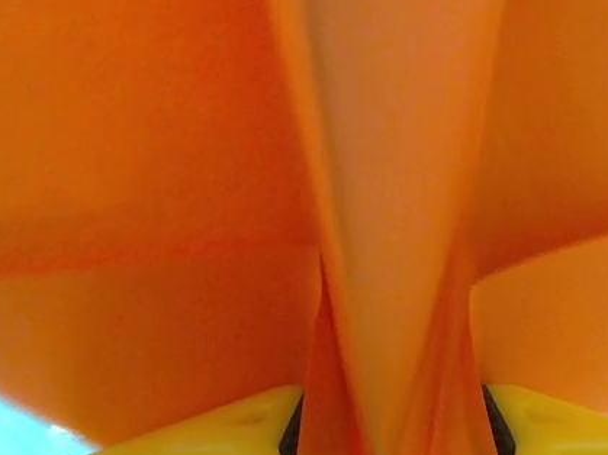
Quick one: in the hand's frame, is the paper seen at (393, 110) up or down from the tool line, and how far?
1.9 inches up
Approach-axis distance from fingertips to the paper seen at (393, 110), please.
0.5 inches
